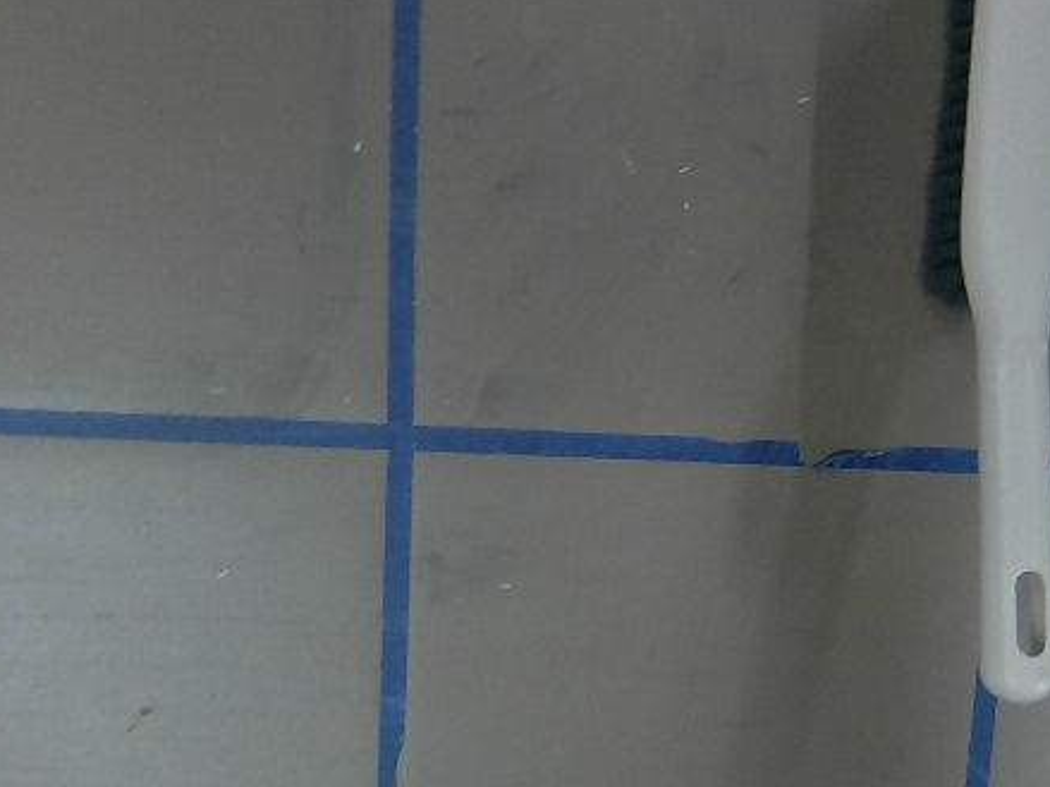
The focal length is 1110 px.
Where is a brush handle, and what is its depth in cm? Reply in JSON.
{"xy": [1017, 544], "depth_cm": 36.0}
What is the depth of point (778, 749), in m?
0.448
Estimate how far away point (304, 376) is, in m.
0.410
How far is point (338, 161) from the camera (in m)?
0.400
